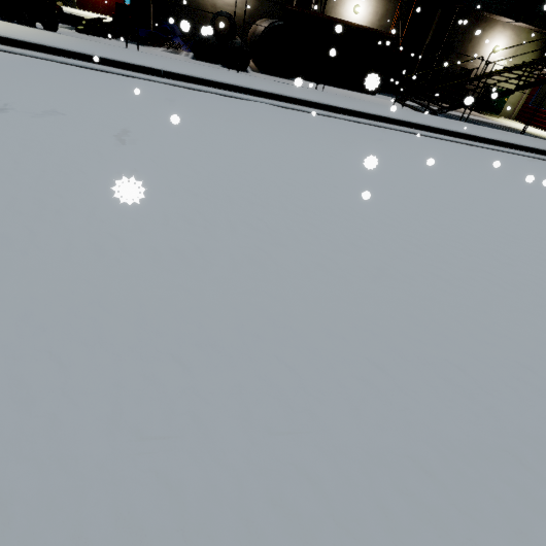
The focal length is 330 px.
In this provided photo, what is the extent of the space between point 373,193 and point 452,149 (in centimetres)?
610

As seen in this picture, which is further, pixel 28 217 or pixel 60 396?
pixel 28 217

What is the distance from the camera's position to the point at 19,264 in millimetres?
2333

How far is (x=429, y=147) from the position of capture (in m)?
8.88

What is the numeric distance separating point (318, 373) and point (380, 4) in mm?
22270

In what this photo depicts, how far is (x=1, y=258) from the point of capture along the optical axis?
7.70 feet

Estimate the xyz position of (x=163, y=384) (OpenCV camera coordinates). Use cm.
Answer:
(-60, 61, 181)

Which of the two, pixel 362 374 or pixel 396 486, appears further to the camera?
pixel 362 374

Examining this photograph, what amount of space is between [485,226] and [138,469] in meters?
5.29

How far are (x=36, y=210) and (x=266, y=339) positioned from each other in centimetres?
233

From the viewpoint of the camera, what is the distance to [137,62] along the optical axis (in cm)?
856

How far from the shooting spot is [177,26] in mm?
17065

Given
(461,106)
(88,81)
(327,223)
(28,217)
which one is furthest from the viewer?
(461,106)

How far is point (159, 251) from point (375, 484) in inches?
87.0

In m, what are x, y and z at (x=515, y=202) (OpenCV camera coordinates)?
(4.61, -1.34, 6.21)

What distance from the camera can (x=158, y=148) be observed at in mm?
4647

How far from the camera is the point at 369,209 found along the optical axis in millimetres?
4430

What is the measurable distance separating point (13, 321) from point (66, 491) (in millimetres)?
1076

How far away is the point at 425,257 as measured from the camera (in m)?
3.66

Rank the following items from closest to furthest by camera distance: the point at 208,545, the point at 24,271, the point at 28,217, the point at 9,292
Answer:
the point at 208,545 < the point at 9,292 < the point at 24,271 < the point at 28,217

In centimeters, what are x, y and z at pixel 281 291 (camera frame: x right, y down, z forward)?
(7, 15, 266)

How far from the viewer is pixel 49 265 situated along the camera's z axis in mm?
2378

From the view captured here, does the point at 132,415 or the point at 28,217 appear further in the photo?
the point at 28,217
